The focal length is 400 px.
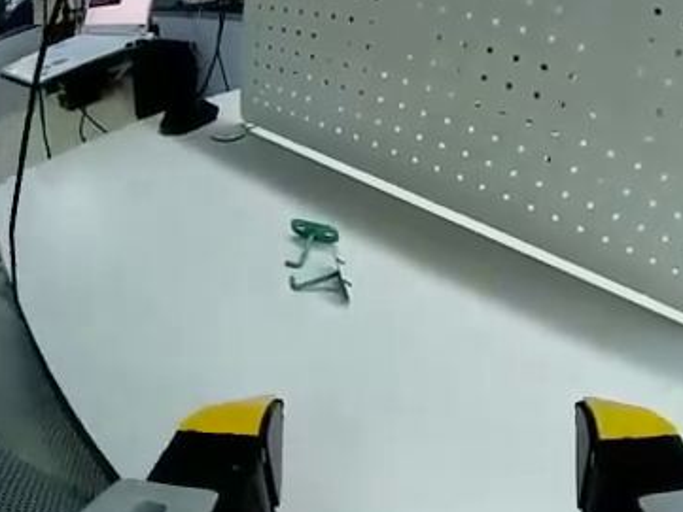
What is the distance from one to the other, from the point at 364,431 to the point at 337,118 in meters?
0.336

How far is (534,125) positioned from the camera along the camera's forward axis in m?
0.297

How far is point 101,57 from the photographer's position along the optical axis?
21.06 inches

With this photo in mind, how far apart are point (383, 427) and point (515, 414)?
0.086 meters

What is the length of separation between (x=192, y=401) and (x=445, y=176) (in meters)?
0.303

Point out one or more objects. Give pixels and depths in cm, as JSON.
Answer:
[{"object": "white desk", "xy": [511, 358], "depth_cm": 26.5}]

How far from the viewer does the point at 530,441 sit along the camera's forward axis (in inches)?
8.33

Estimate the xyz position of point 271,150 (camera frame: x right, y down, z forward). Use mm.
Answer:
(-95, -135, 506)

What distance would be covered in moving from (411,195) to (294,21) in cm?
24.9

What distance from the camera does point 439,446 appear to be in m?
0.214

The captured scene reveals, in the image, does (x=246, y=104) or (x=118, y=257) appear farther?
(x=246, y=104)

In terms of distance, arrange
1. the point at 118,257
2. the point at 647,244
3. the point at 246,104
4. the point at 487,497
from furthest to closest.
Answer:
the point at 246,104, the point at 118,257, the point at 647,244, the point at 487,497

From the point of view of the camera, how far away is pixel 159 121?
22.58 inches

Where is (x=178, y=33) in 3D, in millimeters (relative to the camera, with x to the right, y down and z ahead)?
(-1179, -1438, 2246)

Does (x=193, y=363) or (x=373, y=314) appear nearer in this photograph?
(x=193, y=363)

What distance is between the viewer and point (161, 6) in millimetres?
2305

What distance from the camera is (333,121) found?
44.1 cm

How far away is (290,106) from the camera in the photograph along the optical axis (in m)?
0.475
